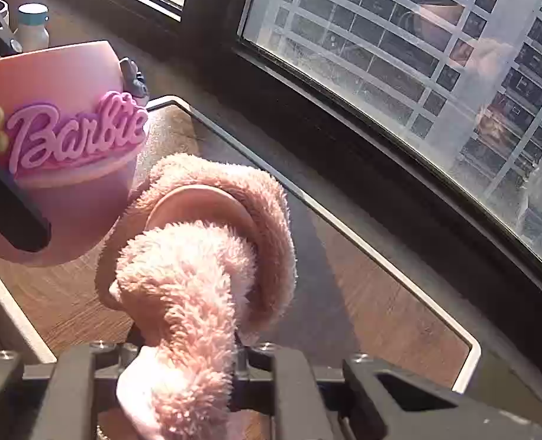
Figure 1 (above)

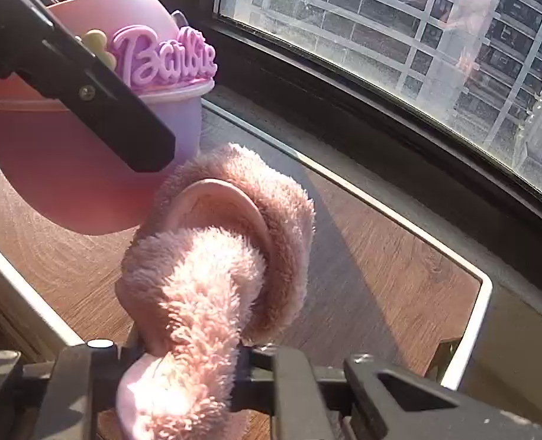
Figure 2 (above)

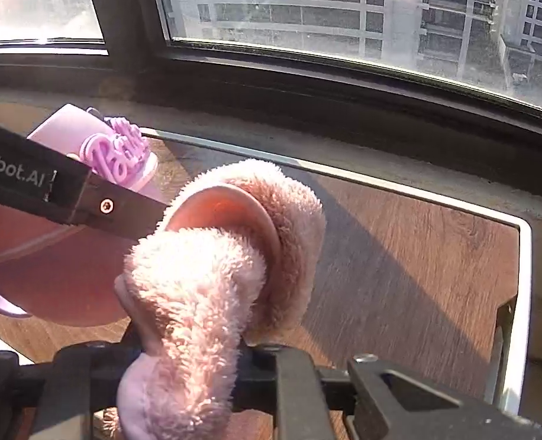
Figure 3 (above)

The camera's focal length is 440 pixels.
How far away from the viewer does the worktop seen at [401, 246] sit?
approximately 0.319 meters
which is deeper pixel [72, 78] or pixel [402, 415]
pixel [72, 78]
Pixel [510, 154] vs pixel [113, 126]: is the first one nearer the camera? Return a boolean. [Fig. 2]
false
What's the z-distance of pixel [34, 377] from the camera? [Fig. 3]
approximately 0.080 meters
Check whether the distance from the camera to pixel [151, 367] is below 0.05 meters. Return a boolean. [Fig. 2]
false
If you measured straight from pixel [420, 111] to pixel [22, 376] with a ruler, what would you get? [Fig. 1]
approximately 0.475 meters
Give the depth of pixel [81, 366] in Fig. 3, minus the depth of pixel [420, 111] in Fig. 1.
-0.386 meters
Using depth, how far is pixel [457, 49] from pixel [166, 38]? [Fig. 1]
approximately 0.383 meters
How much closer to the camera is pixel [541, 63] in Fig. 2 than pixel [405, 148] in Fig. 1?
0.111 meters
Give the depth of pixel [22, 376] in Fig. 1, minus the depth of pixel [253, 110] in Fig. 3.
-0.423 meters
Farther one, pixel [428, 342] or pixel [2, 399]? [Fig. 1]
pixel [428, 342]
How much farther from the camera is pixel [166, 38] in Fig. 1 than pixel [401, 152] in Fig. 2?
0.097 meters
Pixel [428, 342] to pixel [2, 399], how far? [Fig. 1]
approximately 0.316 meters
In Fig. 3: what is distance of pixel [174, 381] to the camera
approximately 0.088 meters
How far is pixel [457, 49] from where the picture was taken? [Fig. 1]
approximately 0.412 meters
